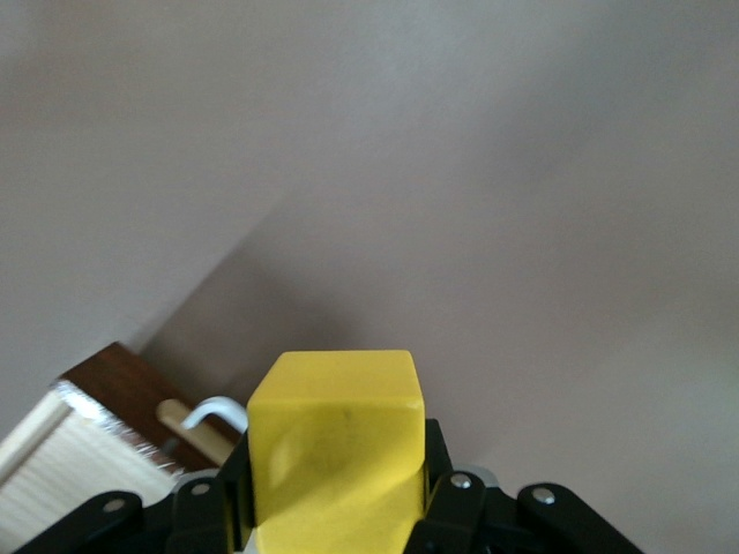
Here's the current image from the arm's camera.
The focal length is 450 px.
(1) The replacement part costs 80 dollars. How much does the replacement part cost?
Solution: The replacement part costs 80 dollars.
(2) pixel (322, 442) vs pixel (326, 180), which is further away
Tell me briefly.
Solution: Pixel (326, 180), I'd say.
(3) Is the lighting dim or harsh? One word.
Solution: Dim
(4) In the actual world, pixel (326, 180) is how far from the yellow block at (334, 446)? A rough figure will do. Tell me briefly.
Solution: Roughly 34cm.
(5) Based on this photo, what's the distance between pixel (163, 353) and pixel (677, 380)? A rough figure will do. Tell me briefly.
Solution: Just about 56cm.
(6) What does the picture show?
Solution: A black gripper holds a bright yellow block in front of a plain grey surface, with a wooden object that has dark brown and pale parts at the lower left.
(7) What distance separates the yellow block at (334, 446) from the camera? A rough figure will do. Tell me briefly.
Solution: The camera is 12cm from the yellow block at (334, 446).
